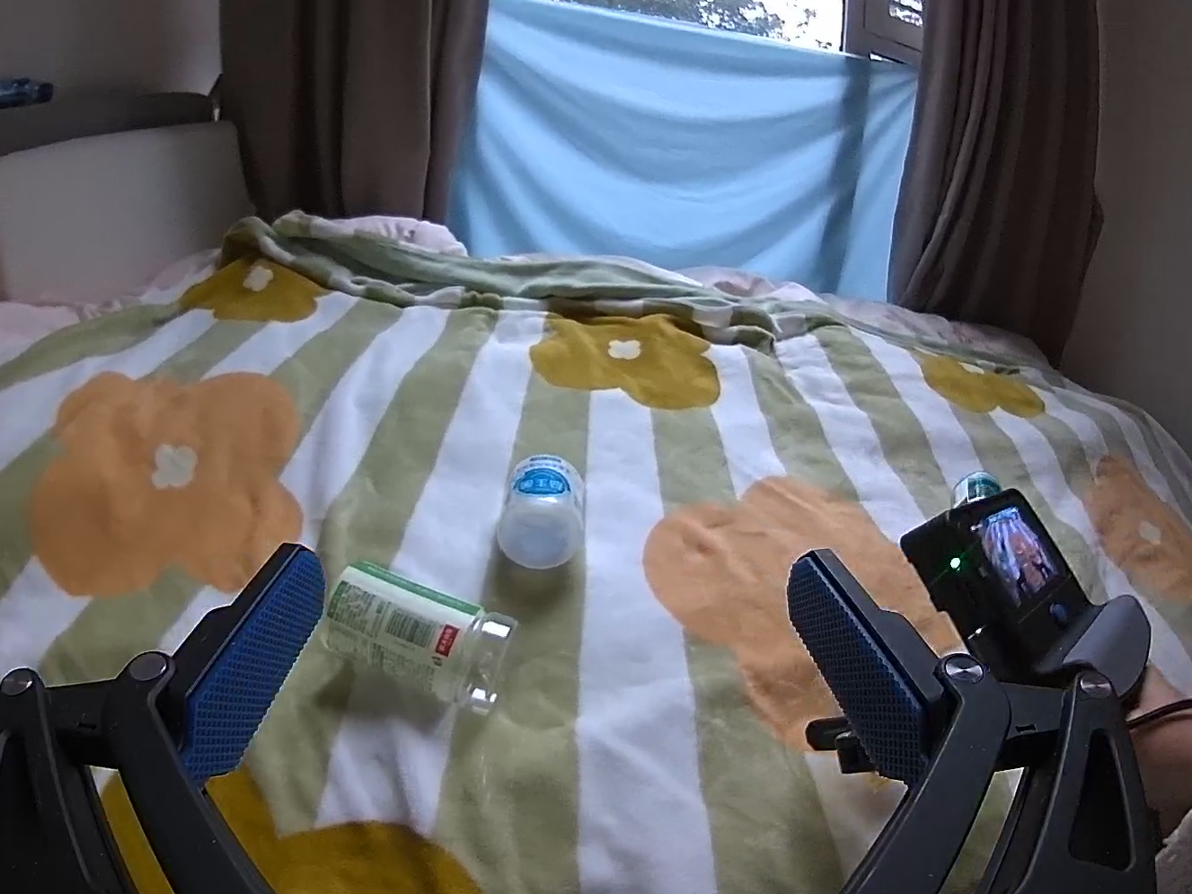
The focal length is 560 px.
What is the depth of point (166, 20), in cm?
73.4
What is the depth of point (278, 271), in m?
0.743
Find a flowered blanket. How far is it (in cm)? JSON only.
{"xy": [636, 835], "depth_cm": 21.3}
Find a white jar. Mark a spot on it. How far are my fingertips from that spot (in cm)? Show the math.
Where the fingertips would meet: pixel (558, 542), depth ≈ 13.1 cm
White jar: pixel (541, 523), depth ≈ 38.0 cm
Forward = object depth - fingertip depth = 38.0 - 13.1 = 24.9 cm
Right of the fingertips ≈ -1.3 cm
Down from the fingertips ≈ 5.3 cm
Distance = √(forward² + right² + down²) = √(24.9² + (-1.3)² + 5.3²) = 25.5 cm
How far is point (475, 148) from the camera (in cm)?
117.9
